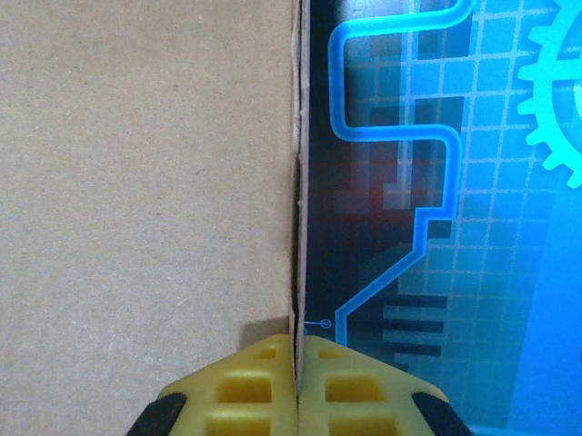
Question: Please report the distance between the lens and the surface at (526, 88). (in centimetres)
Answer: 37.8

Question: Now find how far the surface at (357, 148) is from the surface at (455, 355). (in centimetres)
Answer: 34.1

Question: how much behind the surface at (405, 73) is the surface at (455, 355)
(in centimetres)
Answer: 12.7

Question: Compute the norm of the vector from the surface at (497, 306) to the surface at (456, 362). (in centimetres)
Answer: 11.2

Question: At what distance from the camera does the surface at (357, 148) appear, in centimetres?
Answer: 43.9

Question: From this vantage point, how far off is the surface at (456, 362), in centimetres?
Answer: 52.8

